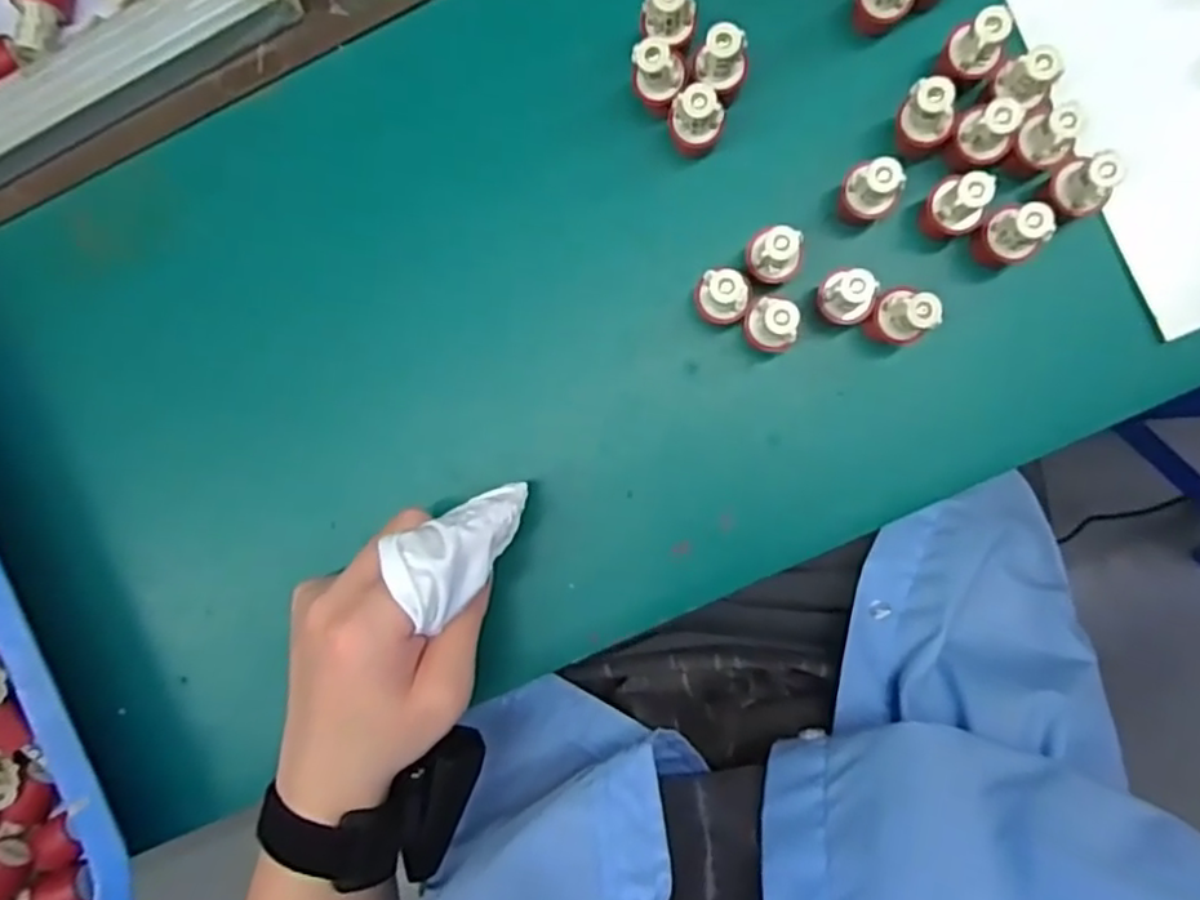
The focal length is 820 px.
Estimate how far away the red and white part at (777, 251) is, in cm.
34.6
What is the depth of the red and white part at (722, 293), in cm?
35.0
